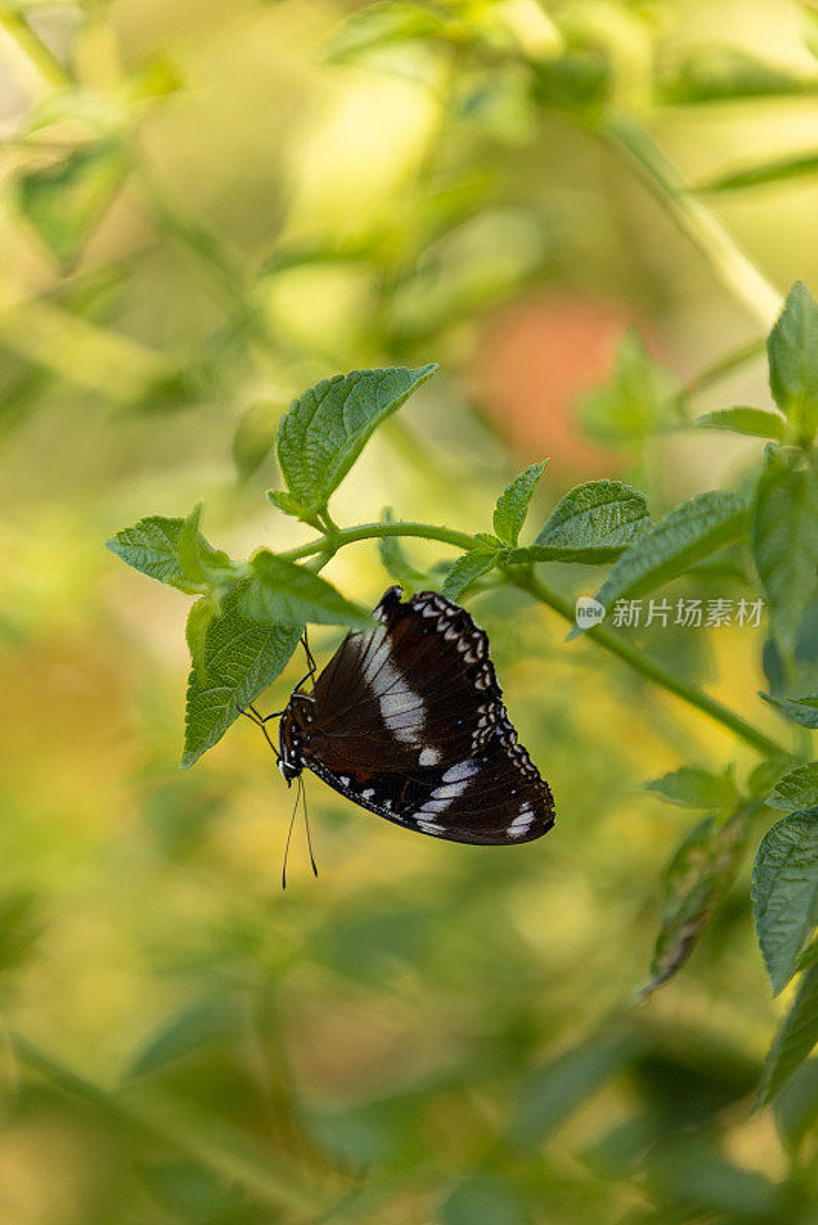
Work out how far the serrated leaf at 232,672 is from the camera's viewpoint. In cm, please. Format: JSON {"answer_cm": 28.3}
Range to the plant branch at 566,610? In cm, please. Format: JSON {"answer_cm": 30.1}
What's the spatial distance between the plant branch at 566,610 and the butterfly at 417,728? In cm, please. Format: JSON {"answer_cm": 4.1}
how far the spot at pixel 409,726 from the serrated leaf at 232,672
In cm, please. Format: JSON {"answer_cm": 5.4}
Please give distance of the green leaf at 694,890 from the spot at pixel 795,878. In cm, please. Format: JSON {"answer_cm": 3.6}
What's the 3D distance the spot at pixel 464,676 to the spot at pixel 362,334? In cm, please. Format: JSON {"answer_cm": 18.9}
